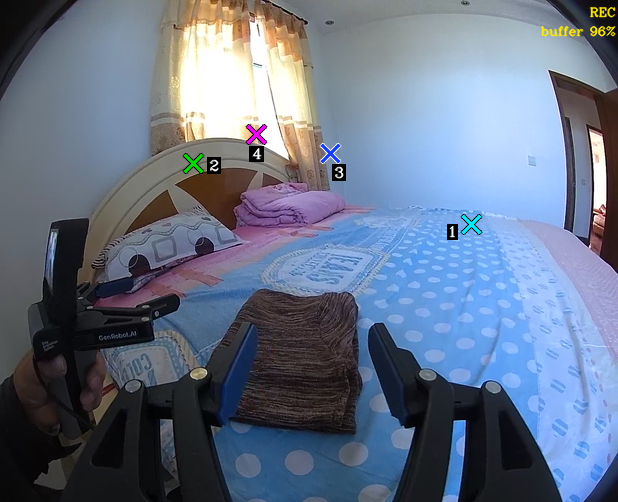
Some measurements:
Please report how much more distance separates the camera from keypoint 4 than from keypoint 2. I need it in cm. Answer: 33 cm
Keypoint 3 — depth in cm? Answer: 216 cm
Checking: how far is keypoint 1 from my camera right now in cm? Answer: 93 cm
